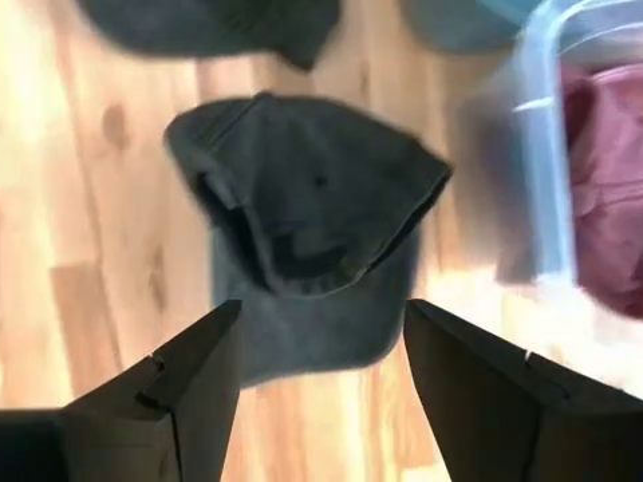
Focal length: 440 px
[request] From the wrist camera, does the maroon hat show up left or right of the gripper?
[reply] Right, that's it.
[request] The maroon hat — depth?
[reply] The camera is 24.2 centimeters from the maroon hat.
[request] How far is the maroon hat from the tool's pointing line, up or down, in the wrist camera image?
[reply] Just 0.6 centimeters up.
